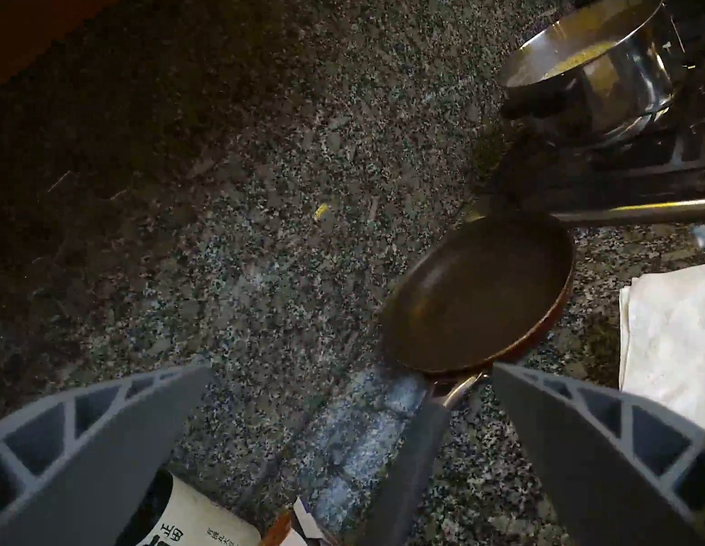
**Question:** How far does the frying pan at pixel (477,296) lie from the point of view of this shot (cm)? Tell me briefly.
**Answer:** The distance from the camera to the frying pan at pixel (477,296) is 45.8 centimetres.

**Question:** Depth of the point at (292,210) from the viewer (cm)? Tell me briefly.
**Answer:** The z-distance from the camera to the point at (292,210) is 49.2 centimetres.

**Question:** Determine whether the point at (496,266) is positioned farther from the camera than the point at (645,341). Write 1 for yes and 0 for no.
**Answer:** 1

